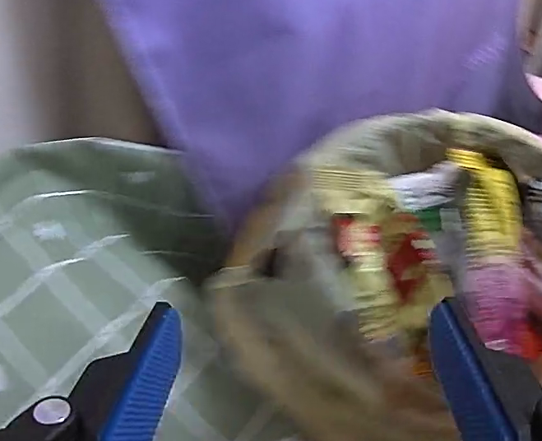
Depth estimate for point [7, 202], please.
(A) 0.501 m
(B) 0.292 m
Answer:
B
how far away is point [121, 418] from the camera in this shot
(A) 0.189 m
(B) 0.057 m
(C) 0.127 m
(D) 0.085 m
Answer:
D
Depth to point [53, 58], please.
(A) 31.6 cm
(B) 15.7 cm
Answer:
A
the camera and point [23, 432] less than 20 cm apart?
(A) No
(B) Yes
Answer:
B
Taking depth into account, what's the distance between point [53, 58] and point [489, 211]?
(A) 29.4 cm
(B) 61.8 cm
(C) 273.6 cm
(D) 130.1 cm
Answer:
A
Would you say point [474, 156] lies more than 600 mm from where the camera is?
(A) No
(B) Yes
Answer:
A
